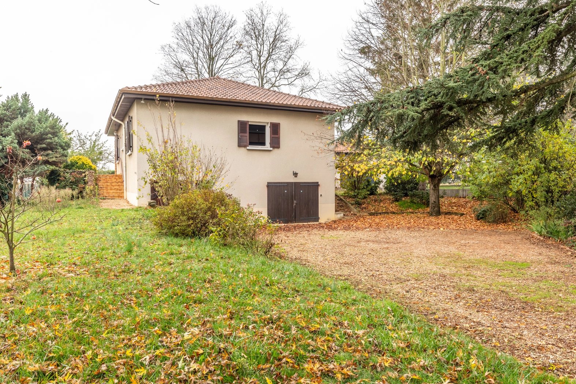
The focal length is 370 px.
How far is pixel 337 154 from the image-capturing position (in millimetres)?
16760

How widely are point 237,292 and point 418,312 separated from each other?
7.20 ft

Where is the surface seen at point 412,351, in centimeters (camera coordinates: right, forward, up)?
(109, 319, -140)

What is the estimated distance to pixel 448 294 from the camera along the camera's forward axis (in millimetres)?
5149

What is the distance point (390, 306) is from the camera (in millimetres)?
4393

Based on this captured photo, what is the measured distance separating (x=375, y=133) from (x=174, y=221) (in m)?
4.62

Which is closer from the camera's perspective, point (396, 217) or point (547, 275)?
point (547, 275)

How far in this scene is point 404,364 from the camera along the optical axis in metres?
2.95

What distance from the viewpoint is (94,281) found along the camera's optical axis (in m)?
4.47

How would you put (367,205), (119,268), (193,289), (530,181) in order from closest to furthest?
(193,289), (119,268), (530,181), (367,205)

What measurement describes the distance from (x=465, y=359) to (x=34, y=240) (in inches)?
299

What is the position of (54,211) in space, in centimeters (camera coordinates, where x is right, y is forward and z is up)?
(-539, 854, -46)

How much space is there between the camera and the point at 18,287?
4.20m

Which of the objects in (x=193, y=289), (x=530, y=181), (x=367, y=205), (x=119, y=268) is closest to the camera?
(x=193, y=289)

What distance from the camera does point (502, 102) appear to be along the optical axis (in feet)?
21.7

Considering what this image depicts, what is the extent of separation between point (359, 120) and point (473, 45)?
9.58ft

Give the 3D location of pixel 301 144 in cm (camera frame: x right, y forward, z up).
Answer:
(54, 1453, 189)

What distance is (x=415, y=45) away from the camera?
49.6ft

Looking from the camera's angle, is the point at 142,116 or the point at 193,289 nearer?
the point at 193,289

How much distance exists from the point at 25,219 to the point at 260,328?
9172 mm

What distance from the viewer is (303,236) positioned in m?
11.1

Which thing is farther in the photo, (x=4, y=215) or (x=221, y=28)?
(x=221, y=28)

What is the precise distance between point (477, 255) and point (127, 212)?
957cm
